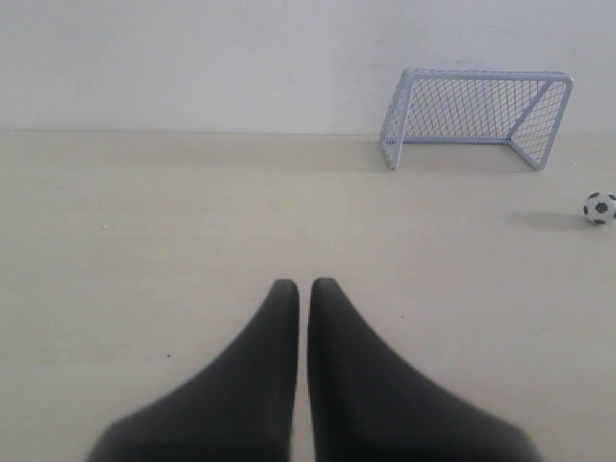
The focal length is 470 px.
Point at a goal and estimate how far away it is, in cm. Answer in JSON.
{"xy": [476, 115], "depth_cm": 69.3}
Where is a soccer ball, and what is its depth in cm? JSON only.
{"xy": [599, 209], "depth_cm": 50.6}
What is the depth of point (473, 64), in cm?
68.0
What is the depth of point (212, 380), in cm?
7.0
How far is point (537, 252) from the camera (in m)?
0.466
